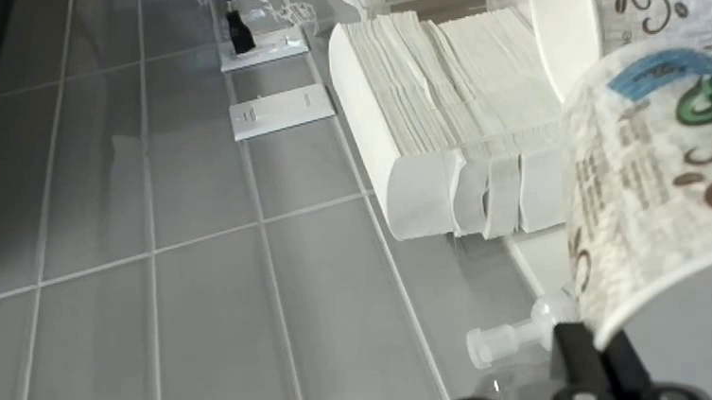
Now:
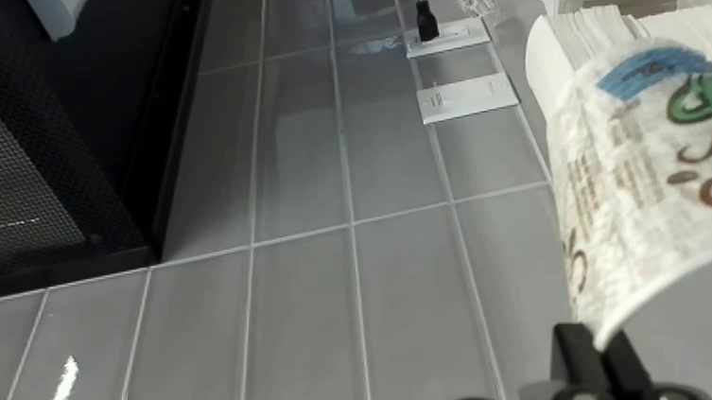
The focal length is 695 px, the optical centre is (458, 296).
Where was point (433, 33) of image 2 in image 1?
[249, 45]
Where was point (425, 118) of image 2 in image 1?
[237, 135]
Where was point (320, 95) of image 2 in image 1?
[125, 116]
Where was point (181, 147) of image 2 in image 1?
out of view
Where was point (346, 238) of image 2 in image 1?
[145, 269]
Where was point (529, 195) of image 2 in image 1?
[344, 208]
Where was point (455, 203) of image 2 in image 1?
[265, 223]
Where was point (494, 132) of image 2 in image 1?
[308, 146]
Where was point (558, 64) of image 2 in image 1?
[355, 74]
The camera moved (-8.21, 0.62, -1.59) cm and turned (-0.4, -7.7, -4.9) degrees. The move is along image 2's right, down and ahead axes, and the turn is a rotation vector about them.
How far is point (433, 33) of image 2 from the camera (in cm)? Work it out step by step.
In image 1: (249, 45)
Lens distortion: small
Without the rotation = (249, 45) rotated by (0.4, 7.7, 4.9) degrees = (368, 34)
Shift in x = 368 − 433 = -65 px
Pixels from centre = 368 − 458 = -90 px
Depth = (focal length × move right − pixels from centre × move ahead) ÷ shift = (695 × (-8.21) − (-90) × (-1.59)) ÷ (-65) = (-5705.95 − 143.1) ÷ (-65) = -5849.05 ÷ (-65) = 90.0 cm
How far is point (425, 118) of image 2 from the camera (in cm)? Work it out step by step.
In image 1: (237, 135)
Lens distortion: small
Without the rotation = (237, 135) rotated by (0.4, 7.7, 4.9) degrees = (350, 121)
Shift in x = 350 − 425 = -75 px
Pixels from centre = 350 − 458 = -108 px
Depth = (focal length × move right − pixels from centre × move ahead) ÷ shift = (695 × (-8.21) − (-108) × (-1.59)) ÷ (-75) = (-5705.95 − 171.72) ÷ (-75) = -5877.67 ÷ (-75) = 78.4 cm
